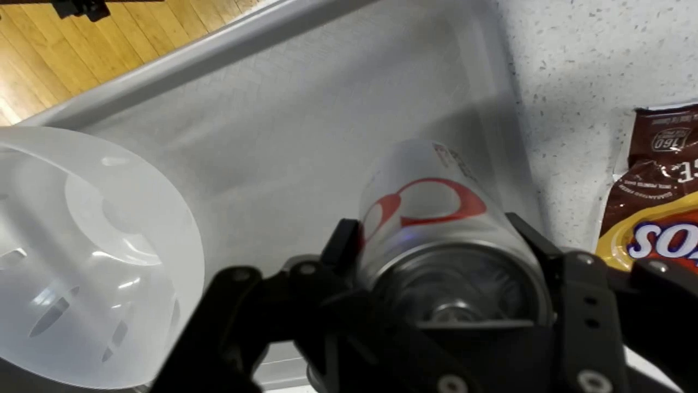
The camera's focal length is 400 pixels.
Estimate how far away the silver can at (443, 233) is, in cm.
13.8
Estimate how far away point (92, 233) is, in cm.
34.6
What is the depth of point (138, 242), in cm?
34.5
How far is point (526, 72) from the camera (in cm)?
23.8
